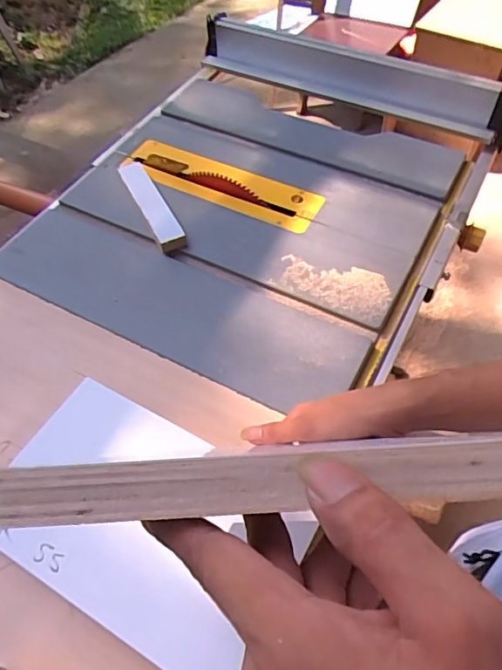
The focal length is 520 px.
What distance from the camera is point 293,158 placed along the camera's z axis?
2.950 feet

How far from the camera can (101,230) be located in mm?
805

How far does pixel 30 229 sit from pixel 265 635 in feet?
2.58

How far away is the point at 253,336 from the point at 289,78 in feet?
1.97

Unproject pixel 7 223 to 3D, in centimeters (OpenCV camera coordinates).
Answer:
(-88.5, -40.3, 189.5)

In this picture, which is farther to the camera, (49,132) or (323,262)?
(49,132)

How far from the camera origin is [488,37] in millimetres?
2116

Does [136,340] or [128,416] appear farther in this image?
[136,340]

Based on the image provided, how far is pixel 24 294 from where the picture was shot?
72.9cm

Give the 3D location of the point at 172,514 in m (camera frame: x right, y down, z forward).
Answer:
(-0.028, 0.064, 0.186)

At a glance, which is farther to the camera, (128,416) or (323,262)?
(323,262)

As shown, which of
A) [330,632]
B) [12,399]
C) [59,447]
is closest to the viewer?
[330,632]

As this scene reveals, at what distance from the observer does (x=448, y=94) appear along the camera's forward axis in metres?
0.91

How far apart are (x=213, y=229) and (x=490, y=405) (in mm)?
507

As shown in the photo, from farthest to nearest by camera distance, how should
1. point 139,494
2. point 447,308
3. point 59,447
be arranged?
point 447,308 → point 59,447 → point 139,494

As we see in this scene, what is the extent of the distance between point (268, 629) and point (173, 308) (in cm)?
59.0

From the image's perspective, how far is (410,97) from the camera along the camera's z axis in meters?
0.94

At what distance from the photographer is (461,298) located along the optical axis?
69.08 inches

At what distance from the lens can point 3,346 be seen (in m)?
0.68

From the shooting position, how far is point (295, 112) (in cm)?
226.4

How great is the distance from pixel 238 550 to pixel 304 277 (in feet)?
1.96

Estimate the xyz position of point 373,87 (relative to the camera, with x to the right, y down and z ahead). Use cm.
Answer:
(22.5, -45.5, 96.0)
